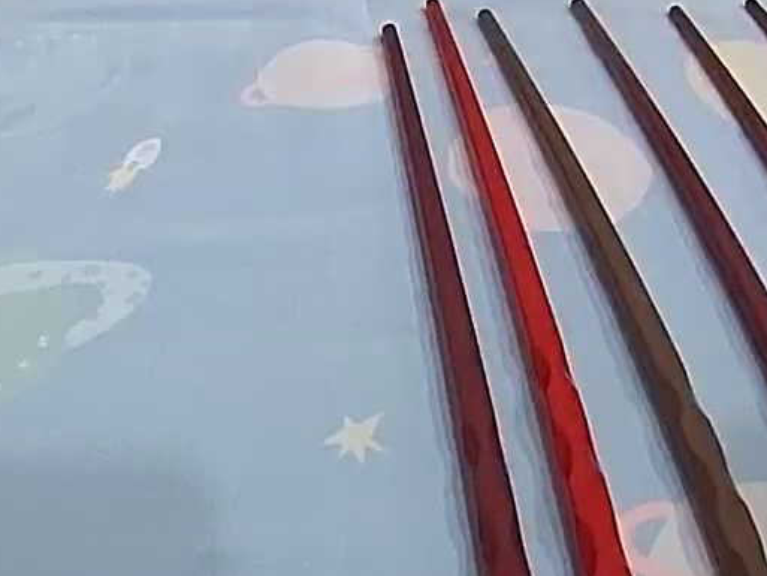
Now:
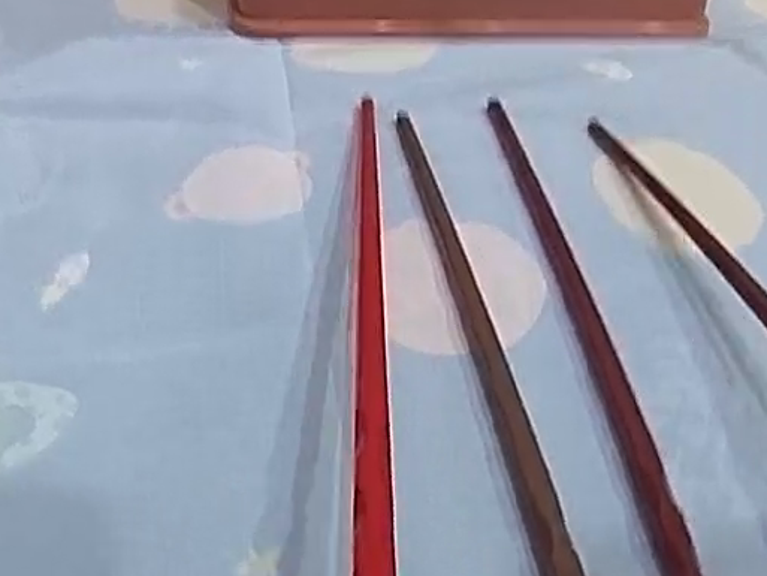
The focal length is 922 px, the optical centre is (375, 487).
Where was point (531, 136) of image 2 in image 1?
[620, 32]
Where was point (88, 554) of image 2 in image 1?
[163, 427]
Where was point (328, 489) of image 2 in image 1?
[430, 358]
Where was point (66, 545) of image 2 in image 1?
[137, 418]
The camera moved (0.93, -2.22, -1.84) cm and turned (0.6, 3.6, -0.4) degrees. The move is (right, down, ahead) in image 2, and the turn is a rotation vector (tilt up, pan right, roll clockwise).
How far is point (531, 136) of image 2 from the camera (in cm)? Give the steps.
In image 1: (620, 32)
Lens distortion: too large to triangulate
Depth by eye: about 26.0 cm
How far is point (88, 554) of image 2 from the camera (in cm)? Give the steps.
In image 1: (163, 427)
Lens distortion: too large to triangulate
Depth by eye: about 17.4 cm
